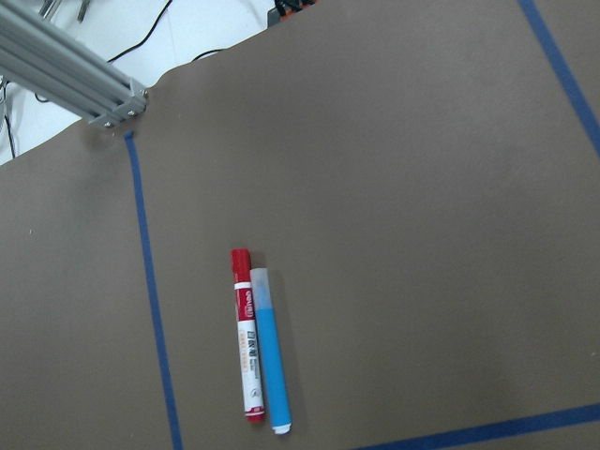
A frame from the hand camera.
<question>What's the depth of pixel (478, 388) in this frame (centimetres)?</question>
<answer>30.7 cm</answer>
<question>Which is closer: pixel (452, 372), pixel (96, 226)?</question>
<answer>pixel (452, 372)</answer>
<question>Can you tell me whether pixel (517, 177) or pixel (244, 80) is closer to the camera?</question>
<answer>pixel (517, 177)</answer>
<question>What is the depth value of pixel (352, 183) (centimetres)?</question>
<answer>36.7 cm</answer>
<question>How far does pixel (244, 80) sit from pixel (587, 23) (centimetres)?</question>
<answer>28.9 cm</answer>
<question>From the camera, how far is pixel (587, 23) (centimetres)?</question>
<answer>32.4 cm</answer>
